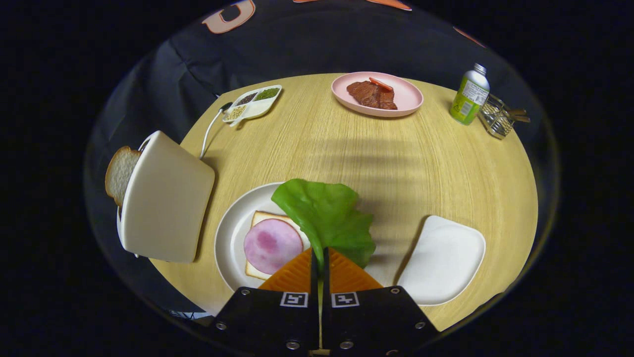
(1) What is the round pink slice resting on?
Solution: The round pink slice is resting on a square slice of bread.
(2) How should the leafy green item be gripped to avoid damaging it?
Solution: It should be held gently with light pressure so that it does not tear or bruise.
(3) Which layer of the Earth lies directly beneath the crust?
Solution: The mantle
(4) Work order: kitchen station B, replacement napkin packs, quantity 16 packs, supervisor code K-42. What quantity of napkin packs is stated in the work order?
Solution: 16 packs
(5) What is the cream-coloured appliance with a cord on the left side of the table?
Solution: A toaster
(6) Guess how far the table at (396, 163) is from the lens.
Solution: roughly 22.7 centimetres
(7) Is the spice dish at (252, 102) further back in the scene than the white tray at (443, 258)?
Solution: yep
